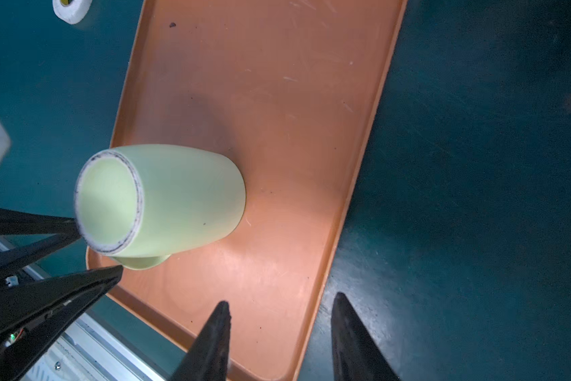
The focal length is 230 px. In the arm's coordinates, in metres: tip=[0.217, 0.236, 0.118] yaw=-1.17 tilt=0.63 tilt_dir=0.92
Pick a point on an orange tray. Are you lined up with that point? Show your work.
Orange tray: pixel (257, 82)
Spot straight below the gripper: (311, 258)
Error right in the image ~ -0.049 m
Error up in the image ~ 0.150 m
Image right, in the arm's axes = (cos(yaw), sin(yaw)) = (cos(-1.17), sin(-1.17)) = (0.390, -0.921)
Image up, in the arm's axes = (-sin(yaw), cos(yaw)) = (0.921, 0.390)
Move = error right * image right + error up * image up = -0.049 * (0.390, -0.921) + 0.150 * (0.921, 0.390) = (0.119, 0.104) m
Goal = tip + move = (0.217, 0.236) + (0.119, 0.104) = (0.336, 0.340) m
Length of the move = sqrt(0.119**2 + 0.104**2) = 0.158 m
Lined up (within 0.02 m)? 0.158 >= 0.02, so no
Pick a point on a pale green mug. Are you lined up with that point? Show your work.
Pale green mug: pixel (160, 197)
Spot straight below the gripper: (311, 258)
Error right in the image ~ -0.076 m
Error up in the image ~ 0.046 m
Image right, in the arm's axes = (cos(yaw), sin(yaw)) = (cos(-1.17), sin(-1.17)) = (0.390, -0.921)
Image up, in the arm's axes = (-sin(yaw), cos(yaw)) = (0.921, 0.390)
Move = error right * image right + error up * image up = -0.076 * (0.390, -0.921) + 0.046 * (0.921, 0.390) = (0.013, 0.088) m
Goal = tip + move = (0.217, 0.236) + (0.013, 0.088) = (0.230, 0.324) m
Length of the move = sqrt(0.013**2 + 0.088**2) = 0.089 m
Lined up (within 0.02 m)? 0.089 >= 0.02, so no
